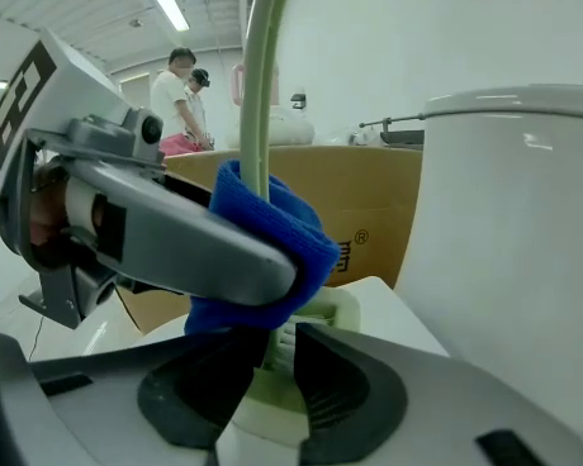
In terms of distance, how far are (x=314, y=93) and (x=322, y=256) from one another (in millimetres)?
1544

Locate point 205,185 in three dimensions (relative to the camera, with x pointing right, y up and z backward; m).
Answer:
(-0.149, 0.084, -0.308)

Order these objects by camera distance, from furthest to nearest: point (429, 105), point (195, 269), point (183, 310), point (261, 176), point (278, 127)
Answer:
point (183, 310)
point (278, 127)
point (429, 105)
point (261, 176)
point (195, 269)

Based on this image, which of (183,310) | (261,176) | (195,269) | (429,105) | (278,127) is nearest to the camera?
(195,269)

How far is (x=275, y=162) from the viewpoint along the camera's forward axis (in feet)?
1.034

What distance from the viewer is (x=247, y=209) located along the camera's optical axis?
2.71 inches

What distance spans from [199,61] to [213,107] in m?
1.063

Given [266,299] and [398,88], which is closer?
[266,299]

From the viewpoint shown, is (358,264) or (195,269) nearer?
(195,269)

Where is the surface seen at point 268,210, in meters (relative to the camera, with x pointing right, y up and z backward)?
(-0.009, 0.008, -0.070)

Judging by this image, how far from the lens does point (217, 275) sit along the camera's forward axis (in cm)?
6.1

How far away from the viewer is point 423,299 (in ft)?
0.878

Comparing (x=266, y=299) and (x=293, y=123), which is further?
(x=293, y=123)

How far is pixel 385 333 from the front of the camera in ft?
0.712

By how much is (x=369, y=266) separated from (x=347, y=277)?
0.060 metres

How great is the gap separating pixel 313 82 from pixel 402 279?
1484mm

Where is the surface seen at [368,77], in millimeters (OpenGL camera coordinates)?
(319, 615, -619)

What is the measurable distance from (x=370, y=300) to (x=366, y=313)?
1.06 inches

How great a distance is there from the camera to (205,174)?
0.300 metres

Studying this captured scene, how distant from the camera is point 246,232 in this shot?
0.227ft

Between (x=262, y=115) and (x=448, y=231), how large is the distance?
0.875 feet

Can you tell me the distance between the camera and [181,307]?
391 mm

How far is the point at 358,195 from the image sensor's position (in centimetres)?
37.5
